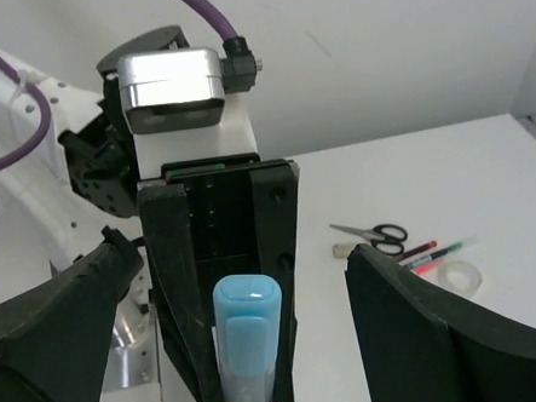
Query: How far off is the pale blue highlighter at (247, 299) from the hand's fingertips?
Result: 18 mm
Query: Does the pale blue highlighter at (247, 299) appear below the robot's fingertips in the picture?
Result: yes
